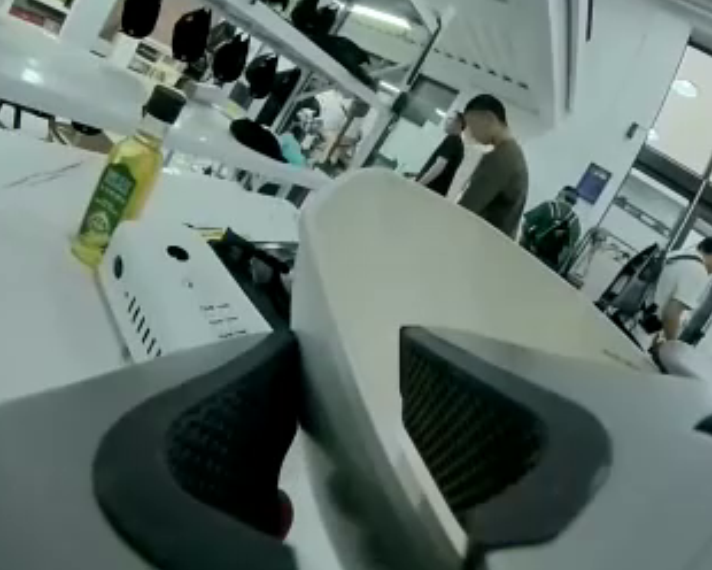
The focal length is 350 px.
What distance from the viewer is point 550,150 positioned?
383.6cm

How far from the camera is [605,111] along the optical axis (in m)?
3.444

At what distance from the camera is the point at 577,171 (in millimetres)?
3762

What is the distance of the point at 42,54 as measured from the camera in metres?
0.620

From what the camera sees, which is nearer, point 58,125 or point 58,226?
point 58,226

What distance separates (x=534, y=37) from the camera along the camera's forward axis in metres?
2.076

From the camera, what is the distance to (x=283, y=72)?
154.3cm

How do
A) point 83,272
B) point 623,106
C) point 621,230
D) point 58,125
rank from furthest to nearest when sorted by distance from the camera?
point 621,230, point 623,106, point 58,125, point 83,272

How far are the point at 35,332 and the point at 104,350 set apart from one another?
2.41 inches

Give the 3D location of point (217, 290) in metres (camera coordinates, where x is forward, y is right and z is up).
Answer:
(0.315, -0.127, -0.010)

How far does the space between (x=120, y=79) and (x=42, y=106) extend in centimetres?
51.3

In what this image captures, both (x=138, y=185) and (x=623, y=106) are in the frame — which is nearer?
(x=138, y=185)

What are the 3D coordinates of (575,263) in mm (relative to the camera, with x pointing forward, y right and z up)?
(4092, 2757, 133)

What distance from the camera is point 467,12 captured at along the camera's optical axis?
2.391 metres

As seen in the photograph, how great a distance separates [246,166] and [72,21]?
5038 millimetres

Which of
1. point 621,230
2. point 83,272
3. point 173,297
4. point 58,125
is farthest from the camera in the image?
point 621,230

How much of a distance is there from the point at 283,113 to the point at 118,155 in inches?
61.59

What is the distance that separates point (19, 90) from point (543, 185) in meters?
4.728

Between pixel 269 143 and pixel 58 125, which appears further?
pixel 58 125

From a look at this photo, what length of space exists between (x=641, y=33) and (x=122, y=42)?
734.9 cm

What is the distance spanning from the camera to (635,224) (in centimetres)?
380.5

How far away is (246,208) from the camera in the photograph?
726 millimetres

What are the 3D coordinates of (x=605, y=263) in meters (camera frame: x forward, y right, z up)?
(3.923, 3.088, 0.091)
